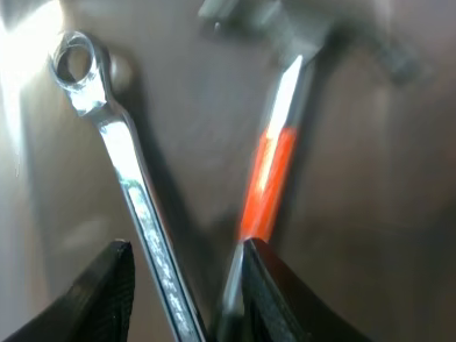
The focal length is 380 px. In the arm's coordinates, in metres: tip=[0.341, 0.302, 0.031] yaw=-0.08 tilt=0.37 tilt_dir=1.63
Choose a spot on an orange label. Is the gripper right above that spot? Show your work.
Orange label: at (273, 145)
Spot straight below the gripper: (187, 223)
Offset right in the image ~ 0.029 m
Offset up in the image ~ 0.028 m
Image right, in the arm's axes = (cos(yaw), sin(yaw)) = (cos(-0.08), sin(-0.08)) = (0.997, -0.080)
Image up, in the arm's axes = (-sin(yaw), cos(yaw)) = (0.080, 0.997)
Move = offset right * image right + offset up * image up = 0.029 * (0.997, -0.080) + 0.028 * (0.080, 0.997) = (0.031, 0.026) m
Target = tip + move = (0.341, 0.302) + (0.031, 0.026) = (0.372, 0.328) m
Distance to move = sqrt(0.031**2 + 0.026**2) = 0.040 m
Lined up (within 0.02 m)? 0.040 >= 0.02, so no
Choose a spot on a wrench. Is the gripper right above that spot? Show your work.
Wrench: at (95, 105)
Spot straight below the gripper: (187, 223)
Offset right in the image ~ -0.031 m
Offset up in the image ~ 0.042 m
Image right, in the arm's axes = (cos(yaw), sin(yaw)) = (cos(-0.08), sin(-0.08)) = (0.997, -0.080)
Image up, in the arm's axes = (-sin(yaw), cos(yaw)) = (0.080, 0.997)
Move = offset right * image right + offset up * image up = -0.031 * (0.997, -0.080) + 0.042 * (0.080, 0.997) = (-0.028, 0.044) m
Target = tip + move = (0.341, 0.302) + (-0.028, 0.044) = (0.313, 0.346) m
Distance to move = sqrt((-0.028)**2 + 0.044**2) = 0.052 m
Lined up (within 0.02 m)? 0.052 >= 0.02, so no
